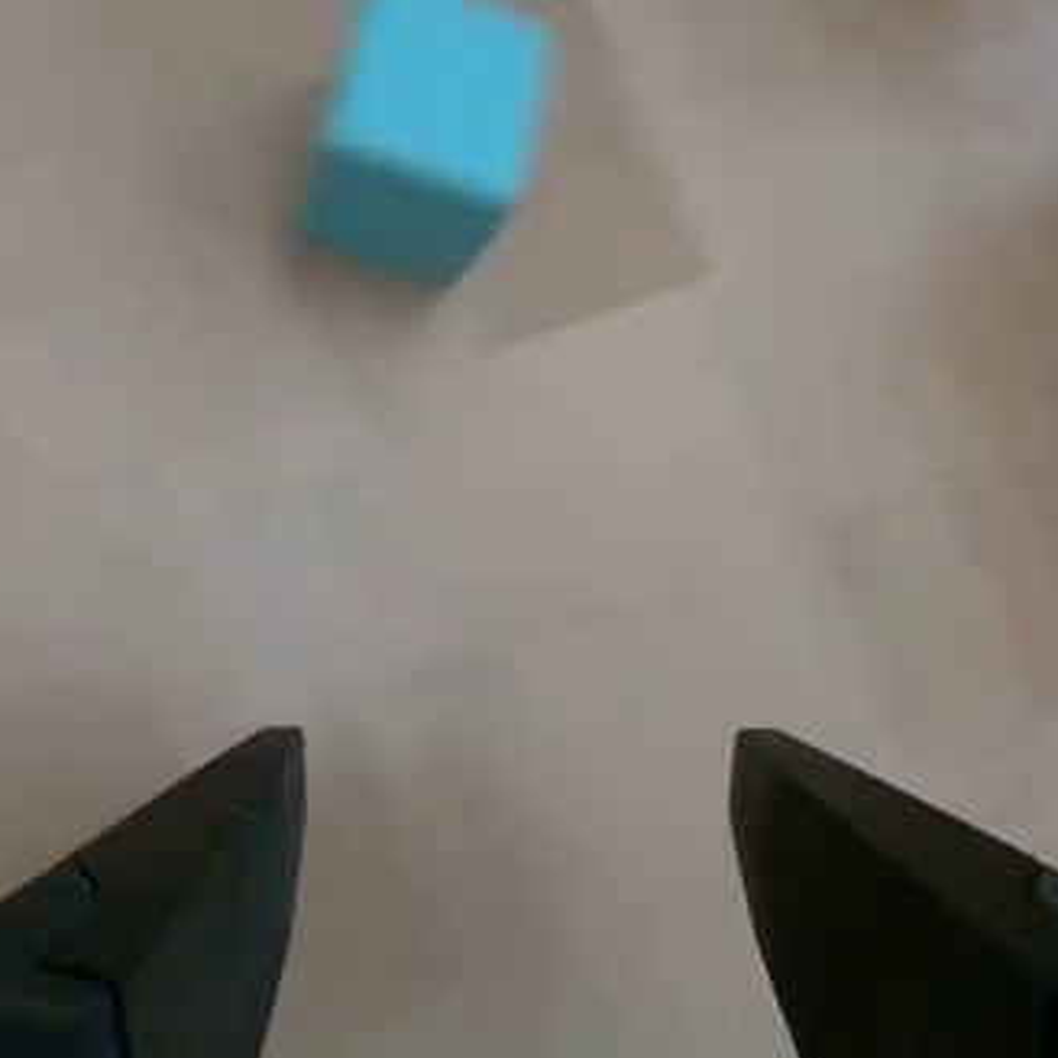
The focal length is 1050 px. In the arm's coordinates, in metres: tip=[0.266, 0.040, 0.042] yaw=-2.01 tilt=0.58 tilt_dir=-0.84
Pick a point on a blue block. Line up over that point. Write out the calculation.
Blue block: pixel (428, 140)
Spot straight below the gripper: (397, 764)
Offset right in the picture ~ -0.002 m
Offset up in the picture ~ 0.087 m
Picture right, in the arm's axes = (cos(yaw), sin(yaw)) = (cos(-2.01), sin(-2.01)) = (-0.425, -0.905)
Picture up, in the arm's axes = (-sin(yaw), cos(yaw)) = (0.905, -0.425)
Move = offset right * picture right + offset up * picture up = -0.002 * (-0.425, -0.905) + 0.087 * (0.905, -0.425) = (0.080, -0.035) m
New position = tip + move = (0.266, 0.040) + (0.080, -0.035) = (0.346, 0.005) m
Distance to move = sqrt(0.080**2 + (-0.035)**2) = 0.087 m
Lined up before moving (within 0.02 m)? 0.087 >= 0.02, so no
